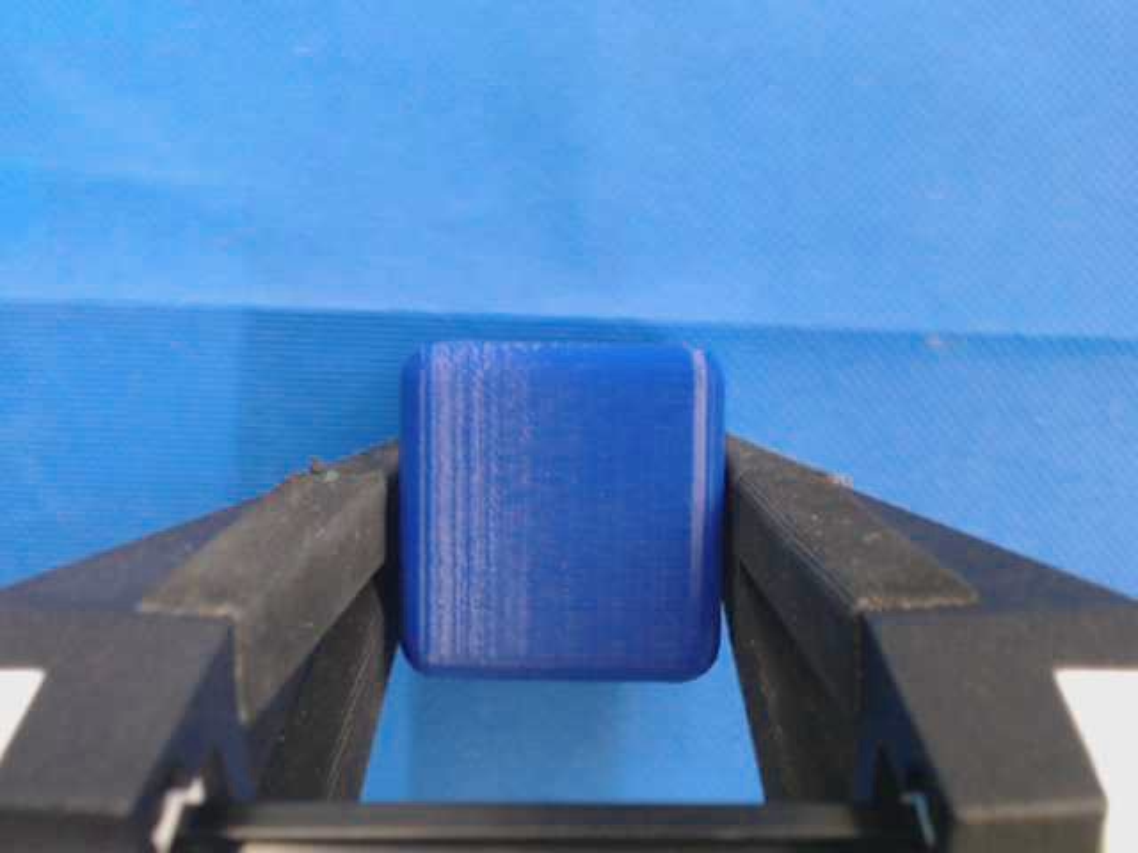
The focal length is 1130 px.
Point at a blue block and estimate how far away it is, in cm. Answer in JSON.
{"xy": [564, 509], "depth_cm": 12.9}
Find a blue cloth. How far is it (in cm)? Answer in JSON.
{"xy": [569, 160], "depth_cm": 16.7}
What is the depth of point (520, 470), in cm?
12.9
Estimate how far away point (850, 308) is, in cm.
16.9
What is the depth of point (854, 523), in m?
0.117
